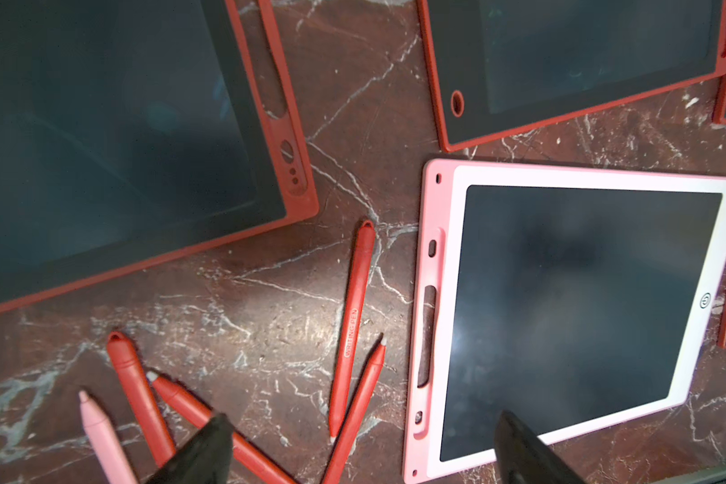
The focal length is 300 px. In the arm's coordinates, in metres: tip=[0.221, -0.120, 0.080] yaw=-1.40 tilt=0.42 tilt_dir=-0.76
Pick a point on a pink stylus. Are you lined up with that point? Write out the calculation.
Pink stylus: pixel (94, 420)
Where the gripper would land: (319, 330)
Gap right in the picture ≈ -0.099 m
Gap up in the picture ≈ -0.023 m
Picture right, in the arm's axes = (cos(yaw), sin(yaw)) = (cos(-1.40), sin(-1.40)) = (0.170, -0.985)
Picture up, in the arm's axes = (-sin(yaw), cos(yaw)) = (0.985, 0.170)
Move = gap right × picture right + gap up × picture up = -0.099 × (0.170, -0.985) + (-0.023) × (0.985, 0.170) = (-0.039, 0.094) m
Target = tip + move = (0.221, -0.120) + (-0.039, 0.094) = (0.182, -0.026) m
Length of the move = √((-0.039)² + 0.094²) = 0.102 m
Lined up (within 0.02 m)? 0.102 ≥ 0.02, so no
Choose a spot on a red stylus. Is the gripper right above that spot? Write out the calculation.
Red stylus: pixel (361, 259)
Where the gripper would land: (319, 330)
Gap right in the picture ≈ 0.022 m
Gap up in the picture ≈ 0.034 m
Picture right, in the arm's axes = (cos(yaw), sin(yaw)) = (cos(-1.40), sin(-1.40)) = (0.170, -0.985)
Picture up, in the arm's axes = (-sin(yaw), cos(yaw)) = (0.985, 0.170)
Move = gap right × picture right + gap up × picture up = 0.022 × (0.170, -0.985) + 0.034 × (0.985, 0.170) = (0.037, -0.016) m
Target = tip + move = (0.221, -0.120) + (0.037, -0.016) = (0.258, -0.136) m
Length of the move = √(0.037² + (-0.016)²) = 0.040 m
Lined up (within 0.02 m)? 0.040 ≥ 0.02, so no
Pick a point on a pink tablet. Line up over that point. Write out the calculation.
Pink tablet: pixel (571, 262)
Where the gripper would land: (319, 330)
Gap right in the picture ≈ 0.164 m
Gap up in the picture ≈ 0.020 m
Picture right, in the arm's axes = (cos(yaw), sin(yaw)) = (cos(-1.40), sin(-1.40)) = (0.170, -0.985)
Picture up, in the arm's axes = (-sin(yaw), cos(yaw)) = (0.985, 0.170)
Move = gap right × picture right + gap up × picture up = 0.164 × (0.170, -0.985) + 0.020 × (0.985, 0.170) = (0.048, -0.158) m
Target = tip + move = (0.221, -0.120) + (0.048, -0.158) = (0.269, -0.278) m
Length of the move = √(0.048² + (-0.158)²) = 0.165 m
Lined up before the move (within 0.02 m)? 0.165 ≥ 0.02, so no
